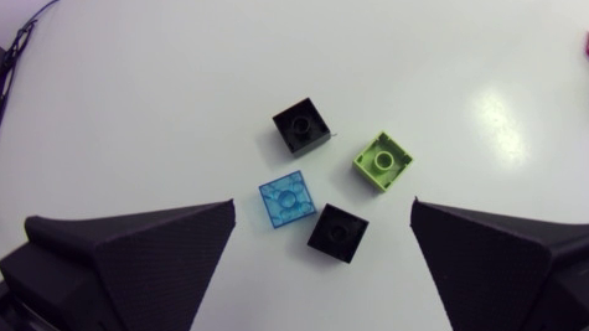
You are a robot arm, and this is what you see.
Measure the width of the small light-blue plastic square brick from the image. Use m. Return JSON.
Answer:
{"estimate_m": 0.032}
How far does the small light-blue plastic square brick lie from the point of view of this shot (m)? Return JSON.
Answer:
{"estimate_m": 0.188}
